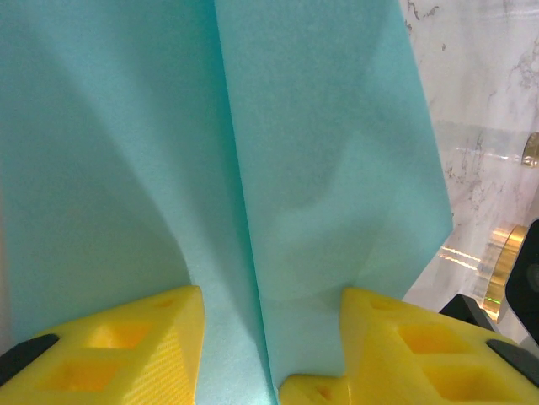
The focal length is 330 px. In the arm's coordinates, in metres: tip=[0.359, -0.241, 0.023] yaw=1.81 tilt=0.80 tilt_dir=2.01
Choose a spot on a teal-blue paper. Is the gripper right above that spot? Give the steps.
Teal-blue paper: pixel (347, 202)
Spot straight below the gripper: (247, 287)
Error right in the image ≈ 0.017 m
Error up in the image ≈ 0.030 m
Image right, in the arm's axes = (cos(yaw), sin(yaw)) = (cos(1.81), sin(1.81)) = (-0.237, 0.972)
Image up, in the arm's axes = (-sin(yaw), cos(yaw)) = (-0.972, -0.237)
Move = error right × image right + error up × image up = 0.017 × (-0.237, 0.972) + 0.030 × (-0.972, -0.237) = (-0.033, 0.009) m
Goal = tip + move = (0.359, -0.241) + (-0.033, 0.009) = (0.326, -0.232) m
Distance to move = √((-0.033)² + 0.009²) = 0.034 m
Lined up (within 0.02 m)? 0.034 ≥ 0.02, so no
